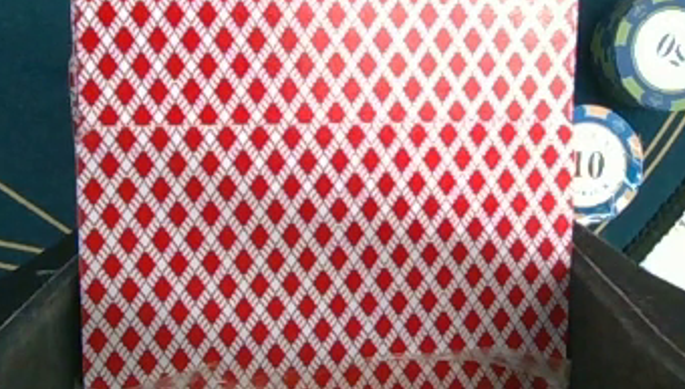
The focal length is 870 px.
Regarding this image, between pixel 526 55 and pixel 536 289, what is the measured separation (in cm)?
3.0

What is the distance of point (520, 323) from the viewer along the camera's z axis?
0.11 m

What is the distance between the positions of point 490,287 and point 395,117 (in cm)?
2.5

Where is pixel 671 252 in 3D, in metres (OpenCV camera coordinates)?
(0.120, 0.021, 0.317)

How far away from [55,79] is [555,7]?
0.21m

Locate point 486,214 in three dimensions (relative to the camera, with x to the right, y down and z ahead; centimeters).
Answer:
(1.8, 0.2, 11.1)

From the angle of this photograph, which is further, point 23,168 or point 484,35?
point 23,168

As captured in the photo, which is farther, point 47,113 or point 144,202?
point 47,113

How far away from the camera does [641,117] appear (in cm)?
30.2

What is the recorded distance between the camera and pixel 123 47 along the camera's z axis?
0.10 metres

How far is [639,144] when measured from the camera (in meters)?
0.29

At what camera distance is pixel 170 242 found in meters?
0.11

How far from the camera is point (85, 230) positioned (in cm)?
10.5

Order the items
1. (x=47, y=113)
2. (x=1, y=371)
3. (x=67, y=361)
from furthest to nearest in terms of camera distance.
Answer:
(x=47, y=113)
(x=67, y=361)
(x=1, y=371)

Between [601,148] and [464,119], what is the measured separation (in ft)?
0.63

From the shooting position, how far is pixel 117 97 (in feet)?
0.34

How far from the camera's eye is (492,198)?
0.11 m

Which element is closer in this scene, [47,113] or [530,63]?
[530,63]

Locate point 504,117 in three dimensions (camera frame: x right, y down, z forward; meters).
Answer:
(0.020, -0.010, 0.109)

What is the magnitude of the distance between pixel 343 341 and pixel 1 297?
41mm

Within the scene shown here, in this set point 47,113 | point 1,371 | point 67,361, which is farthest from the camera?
point 47,113

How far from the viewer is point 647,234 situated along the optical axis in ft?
1.02

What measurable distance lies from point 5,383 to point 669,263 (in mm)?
278
